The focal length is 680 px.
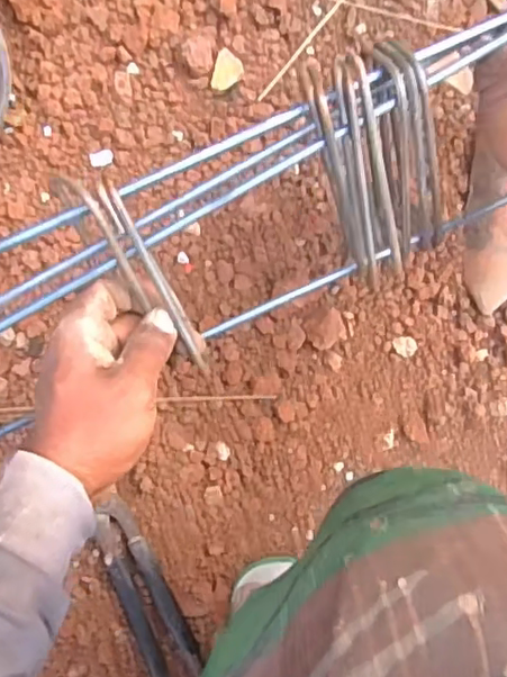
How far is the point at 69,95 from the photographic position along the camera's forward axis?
64.4 centimetres

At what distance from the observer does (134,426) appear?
0.396 m

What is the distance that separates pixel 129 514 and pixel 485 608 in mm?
443

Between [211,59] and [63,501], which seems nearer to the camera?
[63,501]

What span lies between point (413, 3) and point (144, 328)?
0.459 m

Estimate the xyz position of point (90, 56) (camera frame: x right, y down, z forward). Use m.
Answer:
(-0.156, -0.269, 0.647)

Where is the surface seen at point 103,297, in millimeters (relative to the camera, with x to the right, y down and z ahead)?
(-95, -26, 434)

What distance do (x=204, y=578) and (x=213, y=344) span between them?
0.716ft

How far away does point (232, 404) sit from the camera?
0.640 meters

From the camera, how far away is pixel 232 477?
641 mm

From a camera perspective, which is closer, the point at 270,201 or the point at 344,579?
the point at 344,579

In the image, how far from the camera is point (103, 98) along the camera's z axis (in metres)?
0.648

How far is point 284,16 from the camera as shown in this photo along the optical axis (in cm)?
65.8

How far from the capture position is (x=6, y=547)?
0.350 m

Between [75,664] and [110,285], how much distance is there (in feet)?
1.305

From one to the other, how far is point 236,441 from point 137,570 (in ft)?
0.491

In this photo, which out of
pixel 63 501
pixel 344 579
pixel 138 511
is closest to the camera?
pixel 344 579

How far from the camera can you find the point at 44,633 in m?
0.360

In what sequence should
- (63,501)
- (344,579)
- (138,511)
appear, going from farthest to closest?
(138,511) > (63,501) > (344,579)

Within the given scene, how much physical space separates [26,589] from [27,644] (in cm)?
2.8

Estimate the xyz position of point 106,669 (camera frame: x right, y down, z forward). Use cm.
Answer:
(-13.6, 30.6, 63.4)

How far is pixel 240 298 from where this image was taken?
0.647m
